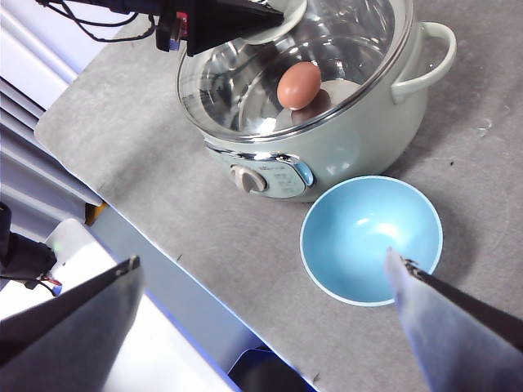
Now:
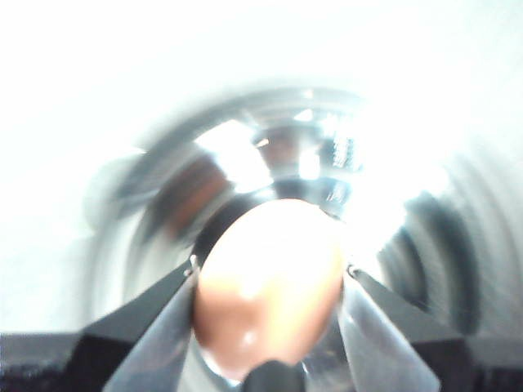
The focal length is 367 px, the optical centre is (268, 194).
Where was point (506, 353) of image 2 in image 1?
on the gripper
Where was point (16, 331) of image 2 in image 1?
[152, 184]
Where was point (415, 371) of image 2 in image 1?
on the gripper
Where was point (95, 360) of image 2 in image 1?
on the gripper
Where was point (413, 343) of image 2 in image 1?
on the gripper
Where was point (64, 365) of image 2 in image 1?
on the gripper
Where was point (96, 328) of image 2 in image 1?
on the gripper
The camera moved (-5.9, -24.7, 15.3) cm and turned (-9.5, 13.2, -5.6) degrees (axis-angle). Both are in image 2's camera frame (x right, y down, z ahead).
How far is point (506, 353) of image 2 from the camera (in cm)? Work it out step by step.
Same point in image 1: it moves with the camera, so can't triangulate
Depth ≈ 6.2 cm
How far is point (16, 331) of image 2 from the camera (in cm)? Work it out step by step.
Same point in image 1: (152, 184)
Lens distortion: small
Without the rotation = (152, 184) rotated by (9.5, -13.2, 5.6) degrees = (51, 100)
Shift in y = 100 - 331 = -231 px
Pixels from centre = 100 - 194 = -94 px
Depth = (focal length * move down - pixels from centre * move ahead) / shift = (367 * (-24.7) - (-94) * 15.3) / (-231) = (-9064.9 - (-1438.2)) / (-231) = -7626.7 / (-231) = 33.0 cm
